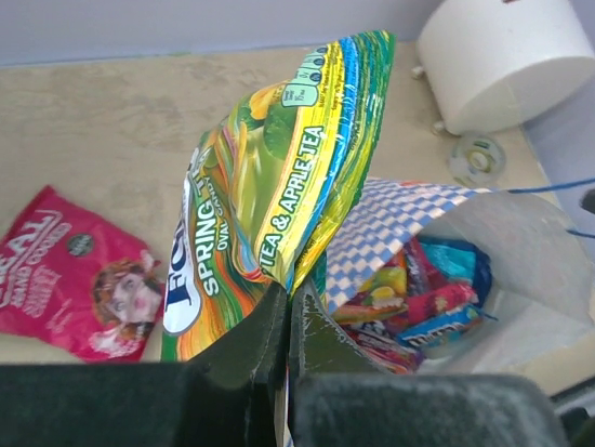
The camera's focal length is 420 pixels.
> the spot at pixel (132, 283) or the spot at pixel (239, 305) nearer to camera
Options: the spot at pixel (239, 305) | the spot at pixel (132, 283)
the spot at pixel (239, 305)
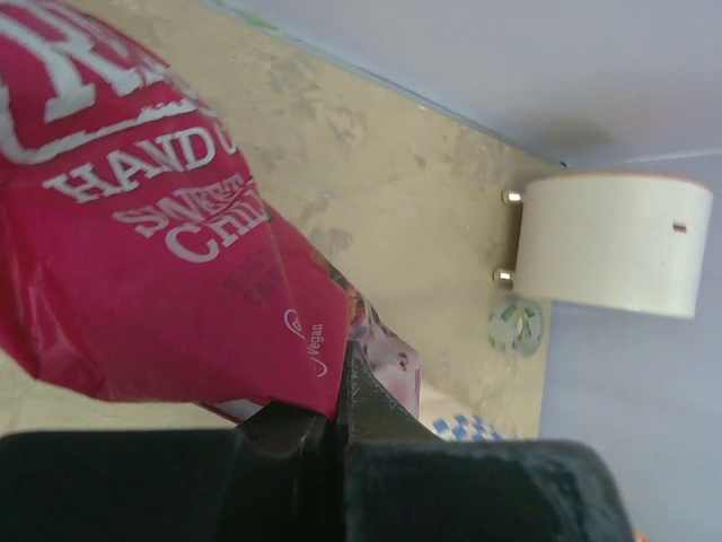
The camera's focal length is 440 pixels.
> the spot at pixel (595, 399) or the spot at pixel (239, 137) nearer to camera
Options: the spot at pixel (239, 137) | the spot at pixel (595, 399)
the spot at pixel (239, 137)
